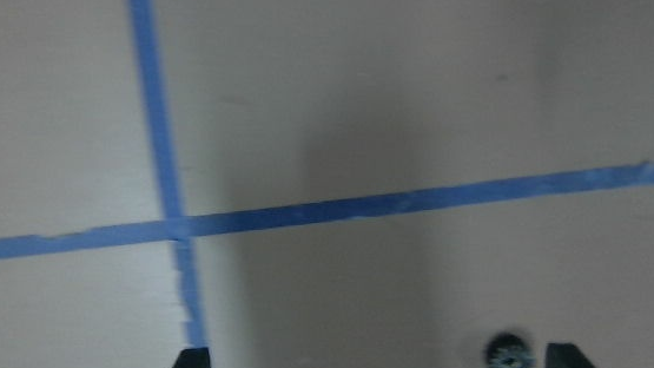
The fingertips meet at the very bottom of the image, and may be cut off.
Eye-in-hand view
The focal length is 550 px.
Euclidean distance to the small black toothed gear at (510, 360) from fingertips: 13.3 cm
